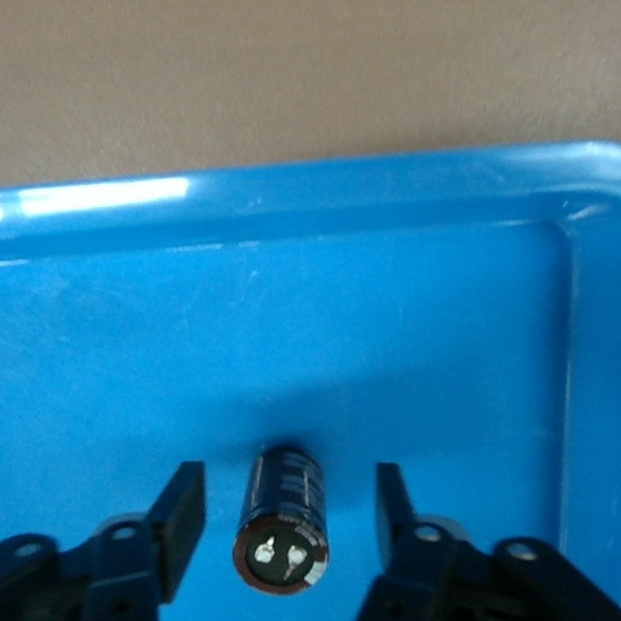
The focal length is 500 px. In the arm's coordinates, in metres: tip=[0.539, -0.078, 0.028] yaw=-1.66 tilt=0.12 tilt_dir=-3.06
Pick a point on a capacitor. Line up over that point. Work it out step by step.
Capacitor: at (280, 550)
Spot straight below the gripper: (288, 505)
Gap right in the picture ≈ -0.002 m
Gap up in the picture ≈ -0.007 m
Picture right, in the arm's axes = (cos(yaw), sin(yaw)) = (cos(-1.66), sin(-1.66)) = (-0.089, -0.996)
Picture up, in the arm's axes = (-sin(yaw), cos(yaw)) = (0.996, -0.089)
Move = gap right × picture right + gap up × picture up = -0.002 × (-0.089, -0.996) + (-0.007) × (0.996, -0.089) = (-0.007, 0.003) m
Goal = tip + move = (0.539, -0.078) + (-0.007, 0.003) = (0.532, -0.075) m
Length of the move = √((-0.007)² + 0.003²) = 0.008 m
Lined up already (within 0.02 m)? 0.008 < 0.02, so yes
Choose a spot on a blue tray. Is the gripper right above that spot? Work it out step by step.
Blue tray: at (466, 317)
Spot straight below the gripper: (288, 505)
Gap right in the picture ≈ 0.066 m
Gap up in the picture ≈ 0.055 m
Picture right, in the arm's axes = (cos(yaw), sin(yaw)) = (cos(-1.66), sin(-1.66)) = (-0.089, -0.996)
Picture up, in the arm's axes = (-sin(yaw), cos(yaw)) = (0.996, -0.089)
Move = gap right × picture right + gap up × picture up = 0.066 × (-0.089, -0.996) + 0.055 × (0.996, -0.089) = (0.049, -0.071) m
Goal = tip + move = (0.539, -0.078) + (0.049, -0.071) = (0.588, -0.149) m
Length of the move = √(0.049² + (-0.071)²) = 0.086 m
Lined up (within 0.02 m)? 0.086 ≥ 0.02, so no
